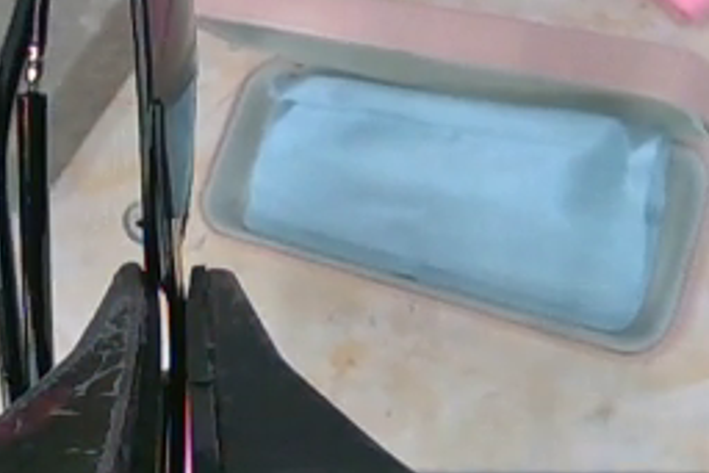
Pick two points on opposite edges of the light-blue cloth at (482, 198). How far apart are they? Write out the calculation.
Physical span ≈ 13.8 cm
Edge pixels: (258, 154), (654, 233)
Span in the image = √((654 - 258)² + (233 - 154)²) = 404 px
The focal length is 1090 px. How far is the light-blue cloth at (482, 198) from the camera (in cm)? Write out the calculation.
Distance = focal length · physical span / span in the image = 1090 · 13.8 / 404 = 37.2 cm
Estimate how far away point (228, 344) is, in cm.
11.1
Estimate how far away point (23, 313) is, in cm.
14.9
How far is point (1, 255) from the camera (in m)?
0.146
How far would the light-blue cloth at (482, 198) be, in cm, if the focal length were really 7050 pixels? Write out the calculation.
Distance = focal length · physical span / span in the image = 7050 · 13.8 / 404 = 240.8 cm
